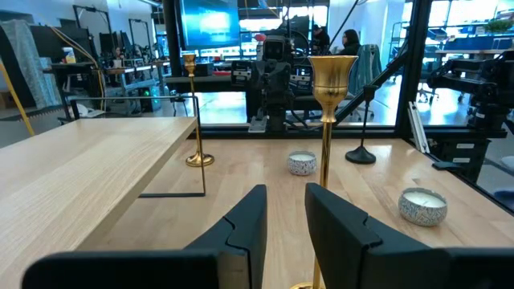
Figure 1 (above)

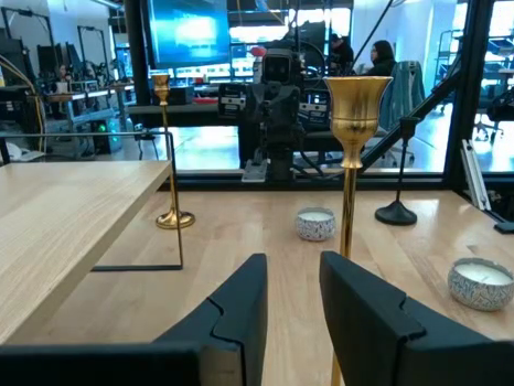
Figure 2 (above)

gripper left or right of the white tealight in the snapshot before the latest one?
left

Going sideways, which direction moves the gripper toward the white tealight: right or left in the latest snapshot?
right

